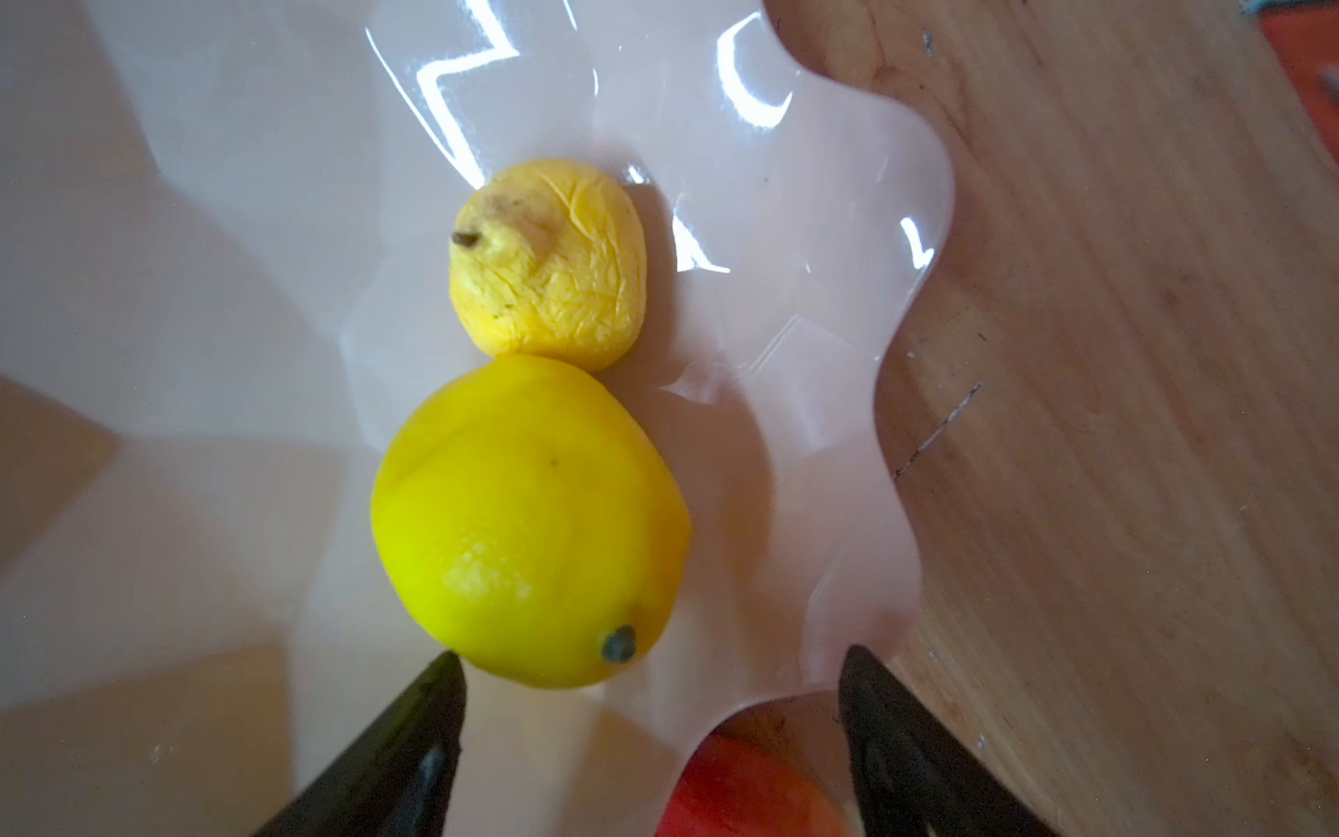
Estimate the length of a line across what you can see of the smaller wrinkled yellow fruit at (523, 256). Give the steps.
Physical size ≈ 4.7 cm
Edges: (450, 245), (647, 276)
Size in pixels = sqrt((647 - 450)^2 + (276 - 245)^2) = 199 px
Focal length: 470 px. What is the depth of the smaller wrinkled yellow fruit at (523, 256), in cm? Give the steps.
Distance = focal length * physical size / size in pixels = 470 * 4.7 / 199 = 11.1 cm
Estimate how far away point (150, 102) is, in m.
0.128
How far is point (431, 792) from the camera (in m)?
0.082
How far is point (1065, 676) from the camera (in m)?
0.180
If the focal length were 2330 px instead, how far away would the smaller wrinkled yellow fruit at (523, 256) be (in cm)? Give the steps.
Distance = focal length * physical size / size in pixels = 2330 * 4.7 / 199 = 55.0 cm
